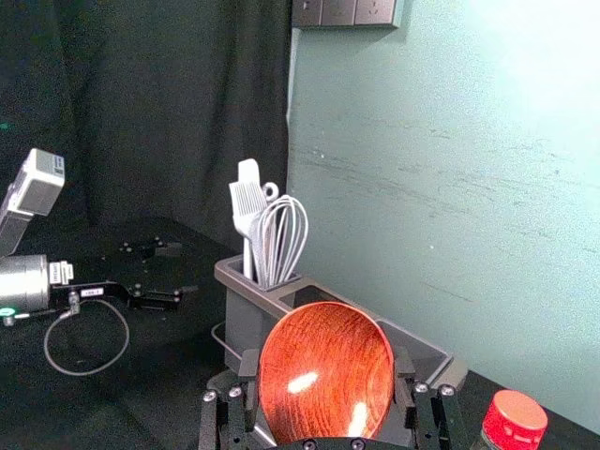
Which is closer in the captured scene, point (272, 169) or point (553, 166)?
point (553, 166)

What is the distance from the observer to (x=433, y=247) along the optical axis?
2.641ft

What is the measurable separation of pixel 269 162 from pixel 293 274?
0.650 meters

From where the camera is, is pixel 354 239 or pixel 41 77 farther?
pixel 354 239

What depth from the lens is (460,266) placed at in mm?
777

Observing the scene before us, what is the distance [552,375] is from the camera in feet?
2.334

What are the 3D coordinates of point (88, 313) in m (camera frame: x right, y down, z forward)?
(-0.299, 0.124, 0.519)

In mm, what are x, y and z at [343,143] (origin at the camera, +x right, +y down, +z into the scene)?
(106, -197, 890)

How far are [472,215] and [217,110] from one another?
617 mm

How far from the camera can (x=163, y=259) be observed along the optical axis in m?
0.710

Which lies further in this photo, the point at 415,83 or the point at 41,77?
the point at 415,83

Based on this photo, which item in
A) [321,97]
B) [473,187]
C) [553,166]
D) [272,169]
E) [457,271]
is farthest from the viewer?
[272,169]

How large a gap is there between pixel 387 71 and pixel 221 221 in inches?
22.17

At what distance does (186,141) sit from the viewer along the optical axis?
2.852 feet

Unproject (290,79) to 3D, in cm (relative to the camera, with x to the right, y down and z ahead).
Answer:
(-2.3, -37.0, 92.8)

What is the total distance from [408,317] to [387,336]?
62.4cm

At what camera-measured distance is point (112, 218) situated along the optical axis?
84.2cm

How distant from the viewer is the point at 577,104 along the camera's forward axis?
23.47 inches

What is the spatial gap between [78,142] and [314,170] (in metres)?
0.533

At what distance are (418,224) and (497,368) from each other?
0.347 meters

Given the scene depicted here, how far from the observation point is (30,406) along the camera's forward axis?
1.229 feet

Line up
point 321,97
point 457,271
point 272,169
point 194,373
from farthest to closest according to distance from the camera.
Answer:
point 272,169 > point 321,97 > point 457,271 > point 194,373

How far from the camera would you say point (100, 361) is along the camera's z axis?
1.450ft
